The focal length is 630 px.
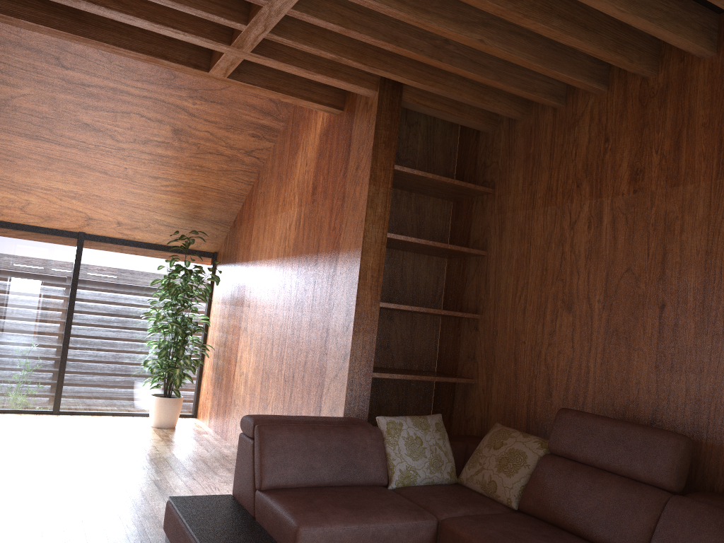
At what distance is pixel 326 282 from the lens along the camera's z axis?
12.0 feet

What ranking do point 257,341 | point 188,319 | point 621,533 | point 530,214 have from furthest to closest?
point 188,319
point 257,341
point 530,214
point 621,533

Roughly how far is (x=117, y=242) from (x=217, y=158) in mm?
1365

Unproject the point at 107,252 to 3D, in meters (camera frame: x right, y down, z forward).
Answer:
(-2.34, -0.20, 5.52)

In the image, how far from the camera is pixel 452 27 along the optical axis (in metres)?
2.64

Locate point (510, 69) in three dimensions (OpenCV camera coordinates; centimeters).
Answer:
(69, -103, 315)

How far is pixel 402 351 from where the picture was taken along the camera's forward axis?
3920 millimetres

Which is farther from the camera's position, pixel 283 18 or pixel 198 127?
pixel 198 127

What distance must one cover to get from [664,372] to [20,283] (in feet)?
16.0

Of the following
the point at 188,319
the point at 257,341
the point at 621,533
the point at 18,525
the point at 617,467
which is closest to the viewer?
the point at 621,533

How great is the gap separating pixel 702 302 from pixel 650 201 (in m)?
0.52

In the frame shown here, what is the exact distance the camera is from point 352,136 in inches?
142

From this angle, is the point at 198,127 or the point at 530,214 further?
the point at 198,127

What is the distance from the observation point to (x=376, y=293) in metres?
3.36

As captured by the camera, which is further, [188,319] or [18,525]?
[188,319]

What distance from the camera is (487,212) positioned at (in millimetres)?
3783

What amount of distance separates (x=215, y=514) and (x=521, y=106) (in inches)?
104

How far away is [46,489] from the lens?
328 centimetres

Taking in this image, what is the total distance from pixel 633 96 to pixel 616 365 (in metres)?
1.26

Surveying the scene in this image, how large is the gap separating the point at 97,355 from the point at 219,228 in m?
1.53

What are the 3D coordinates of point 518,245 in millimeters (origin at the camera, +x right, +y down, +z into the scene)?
(817, -164, 3500)

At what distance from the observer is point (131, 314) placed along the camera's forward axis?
5.61 meters

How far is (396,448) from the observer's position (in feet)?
9.69
